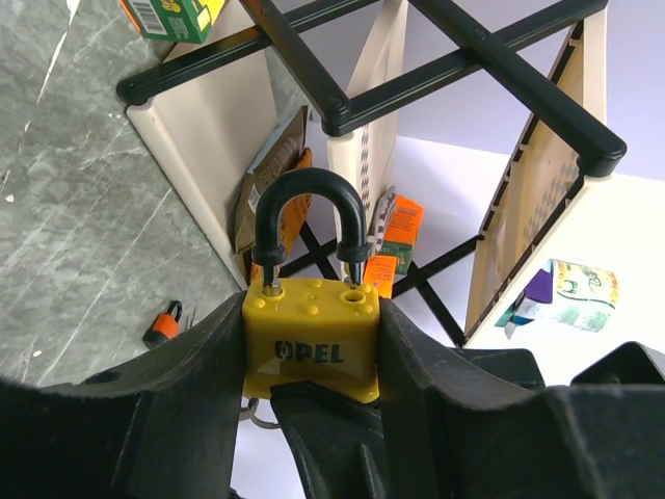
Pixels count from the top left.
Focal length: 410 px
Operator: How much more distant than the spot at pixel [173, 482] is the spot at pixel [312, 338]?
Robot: 1.9 in
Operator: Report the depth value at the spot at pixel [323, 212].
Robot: 35.8 in
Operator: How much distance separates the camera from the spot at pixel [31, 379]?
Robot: 14.1 in
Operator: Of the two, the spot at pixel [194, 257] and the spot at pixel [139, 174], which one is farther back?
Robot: the spot at pixel [194, 257]
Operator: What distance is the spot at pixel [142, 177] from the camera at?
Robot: 17.4 in
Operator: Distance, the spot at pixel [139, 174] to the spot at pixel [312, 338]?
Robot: 15.3 in
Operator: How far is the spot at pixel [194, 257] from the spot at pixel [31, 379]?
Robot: 10.2 in
